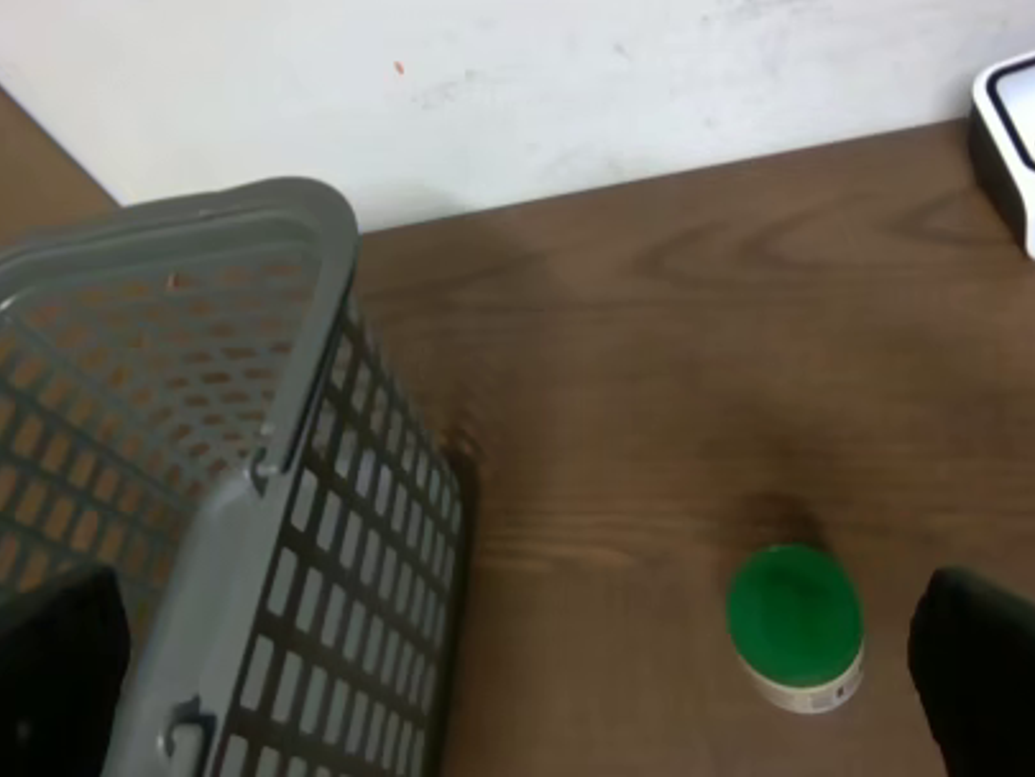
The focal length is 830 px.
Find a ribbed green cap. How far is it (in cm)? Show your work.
Pixel: (793, 599)
Endpoints: (796, 545), (796, 686)
Size in pixels = 686 - 545 = 141 px
Actual size ≈ 6.8 cm
Depth = focal length × actual size / size in pixels = 830 × 6.8 / 141 = 40.0 cm
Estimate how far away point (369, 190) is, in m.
0.793
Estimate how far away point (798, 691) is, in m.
0.402
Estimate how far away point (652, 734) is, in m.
0.474
